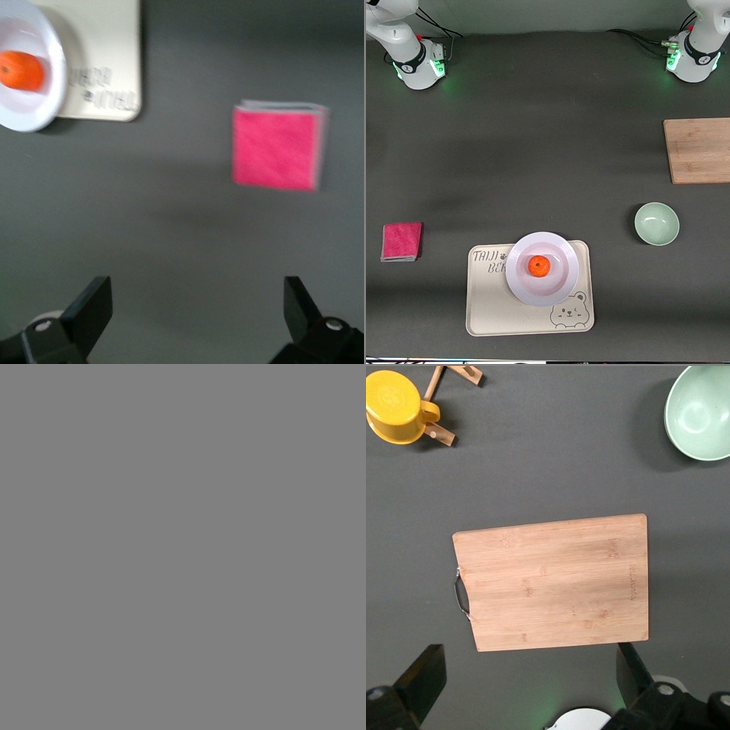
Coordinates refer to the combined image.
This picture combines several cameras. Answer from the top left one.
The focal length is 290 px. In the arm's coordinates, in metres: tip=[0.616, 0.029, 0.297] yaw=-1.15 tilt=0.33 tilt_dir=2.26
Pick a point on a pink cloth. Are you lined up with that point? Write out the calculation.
Pink cloth: at (278, 147)
Going straight down, the gripper lands at: (264, 184)
Offset right in the picture: about 0.021 m
Offset up in the picture: about 0.056 m
Picture right, in the arm's axes = (cos(yaw), sin(yaw)) = (cos(-1.15), sin(-1.15)) = (0.408, -0.913)
Picture up, in the arm's axes = (-sin(yaw), cos(yaw)) = (0.913, 0.408)
Move = offset right * picture right + offset up * picture up = 0.021 * (0.408, -0.913) + 0.056 * (0.913, 0.408) = (0.060, 0.004) m
New position = tip + move = (0.616, 0.029) + (0.060, 0.004) = (0.676, 0.033) m
Distance to move = sqrt(0.060^2 + 0.004^2) = 0.060 m
Lined up (within 0.02 m)? 0.060 >= 0.02, so no
